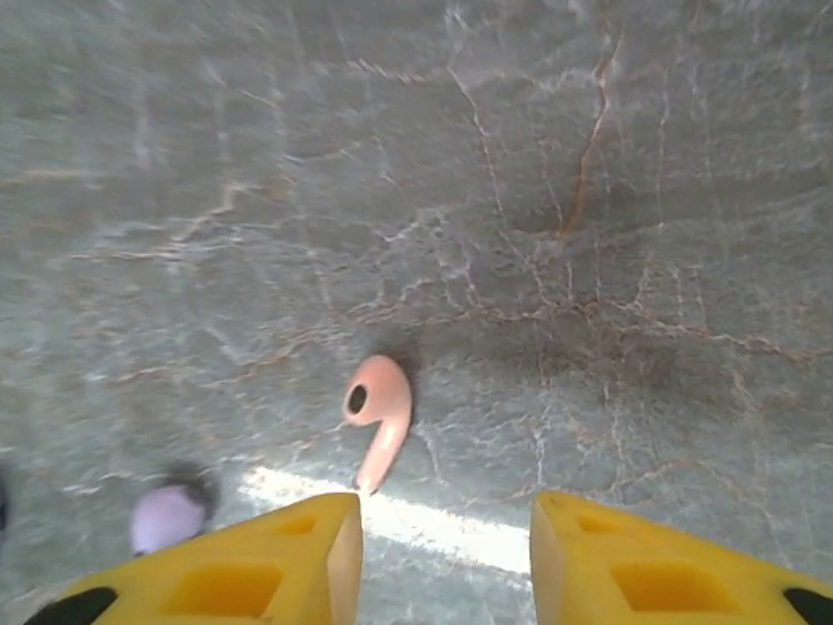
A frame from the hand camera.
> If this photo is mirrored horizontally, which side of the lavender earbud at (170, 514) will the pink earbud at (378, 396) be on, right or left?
left
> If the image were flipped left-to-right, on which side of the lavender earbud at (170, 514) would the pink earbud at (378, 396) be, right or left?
left
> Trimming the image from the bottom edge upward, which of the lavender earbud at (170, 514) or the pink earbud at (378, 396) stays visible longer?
the pink earbud
